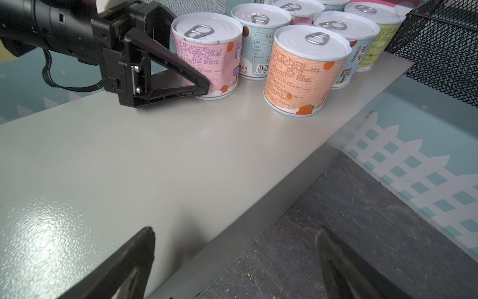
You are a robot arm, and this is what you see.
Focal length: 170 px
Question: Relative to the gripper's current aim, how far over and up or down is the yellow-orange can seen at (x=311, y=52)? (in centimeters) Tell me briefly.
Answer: Adjust 7.3 cm right and 8.8 cm up.

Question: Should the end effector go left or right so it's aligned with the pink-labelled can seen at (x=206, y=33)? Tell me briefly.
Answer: Hmm, left.

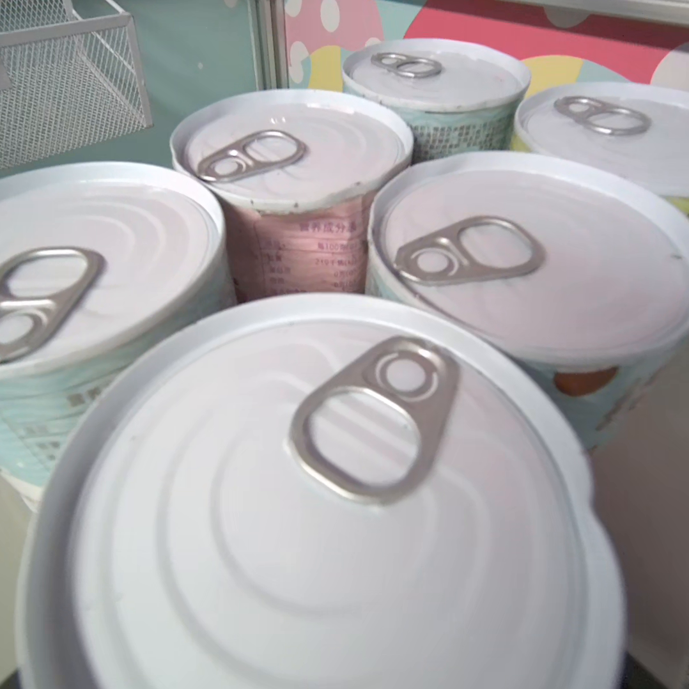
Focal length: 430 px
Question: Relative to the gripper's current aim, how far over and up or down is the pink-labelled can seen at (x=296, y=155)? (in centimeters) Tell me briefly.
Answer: Adjust 0.8 cm left and 8.2 cm up.

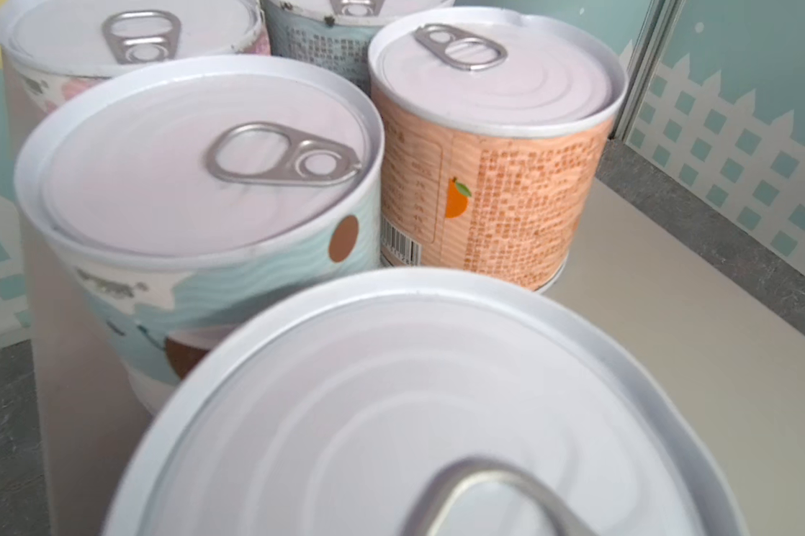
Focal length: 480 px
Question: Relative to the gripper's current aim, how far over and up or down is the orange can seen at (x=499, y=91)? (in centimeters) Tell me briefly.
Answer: Adjust 2.5 cm right and 6.5 cm up.

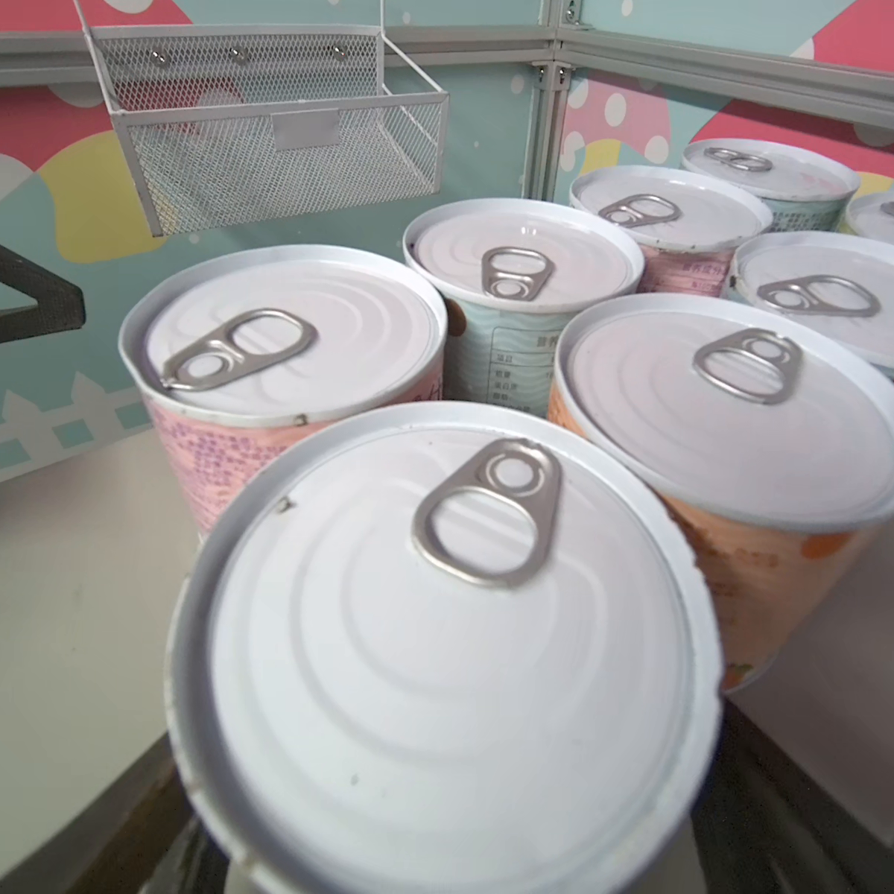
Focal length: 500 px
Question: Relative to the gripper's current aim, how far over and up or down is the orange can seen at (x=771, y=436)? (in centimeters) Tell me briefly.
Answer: Adjust 6.2 cm right and 4.1 cm up.

